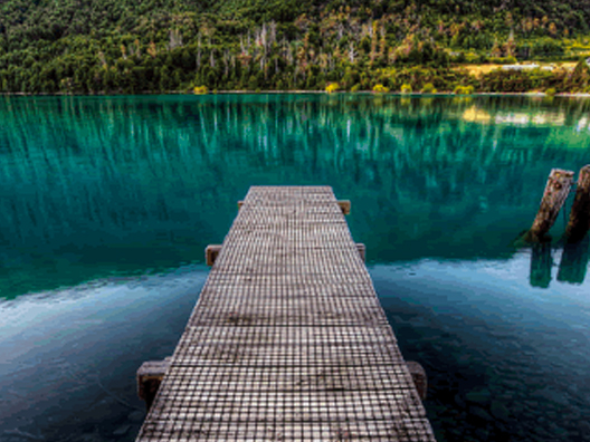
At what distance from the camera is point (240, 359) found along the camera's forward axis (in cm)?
487

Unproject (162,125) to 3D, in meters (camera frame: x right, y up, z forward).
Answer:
(-16.98, 12.25, 48.14)

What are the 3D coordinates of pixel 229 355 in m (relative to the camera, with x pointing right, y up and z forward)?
(-0.86, -1.77, 4.95)

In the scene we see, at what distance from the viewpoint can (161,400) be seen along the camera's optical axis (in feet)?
13.8

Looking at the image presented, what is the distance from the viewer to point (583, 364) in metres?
8.14

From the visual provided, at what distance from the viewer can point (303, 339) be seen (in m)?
5.28

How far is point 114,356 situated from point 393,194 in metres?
17.2

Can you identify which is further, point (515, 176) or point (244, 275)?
point (515, 176)

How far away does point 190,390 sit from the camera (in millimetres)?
4361

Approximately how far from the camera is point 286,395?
4269 mm

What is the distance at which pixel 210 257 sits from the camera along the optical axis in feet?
30.6

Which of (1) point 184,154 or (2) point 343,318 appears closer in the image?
(2) point 343,318

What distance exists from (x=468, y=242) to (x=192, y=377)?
1330 cm

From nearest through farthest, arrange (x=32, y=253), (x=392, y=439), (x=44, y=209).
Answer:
1. (x=392, y=439)
2. (x=32, y=253)
3. (x=44, y=209)

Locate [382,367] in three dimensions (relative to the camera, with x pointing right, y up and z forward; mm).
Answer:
(1096, -1836, 4724)

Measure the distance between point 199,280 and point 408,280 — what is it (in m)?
6.52

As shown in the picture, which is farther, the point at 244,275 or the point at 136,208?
the point at 136,208

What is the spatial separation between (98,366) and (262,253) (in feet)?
13.7

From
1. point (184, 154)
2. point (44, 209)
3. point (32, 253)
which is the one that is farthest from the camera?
point (184, 154)

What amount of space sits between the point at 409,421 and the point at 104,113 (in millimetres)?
72805

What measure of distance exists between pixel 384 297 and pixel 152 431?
314 inches

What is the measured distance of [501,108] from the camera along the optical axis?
67.2 metres

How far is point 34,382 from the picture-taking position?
24.7 feet
